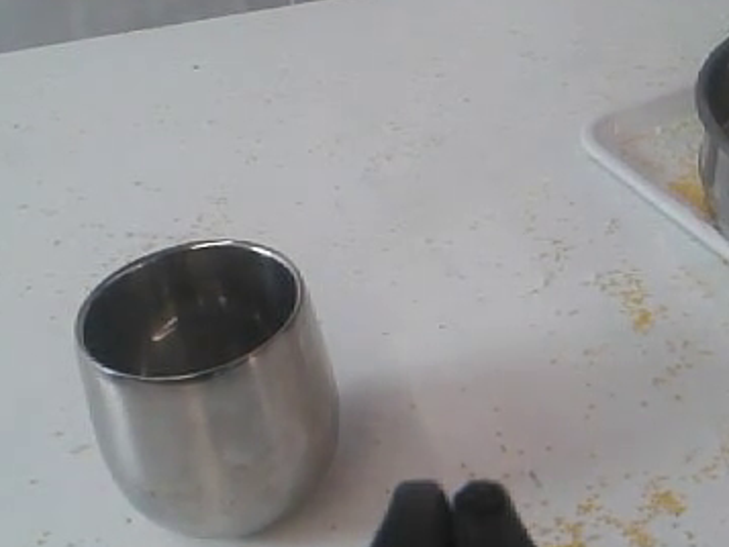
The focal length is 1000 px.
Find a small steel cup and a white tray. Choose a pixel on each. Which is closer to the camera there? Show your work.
Small steel cup: at (190, 413), depth ≈ 26.7 cm
White tray: at (646, 143), depth ≈ 50.3 cm
Depths: 26.7 < 50.3
Closer: small steel cup
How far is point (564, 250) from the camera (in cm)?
42.8
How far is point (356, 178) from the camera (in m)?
0.491
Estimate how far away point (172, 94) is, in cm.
58.7
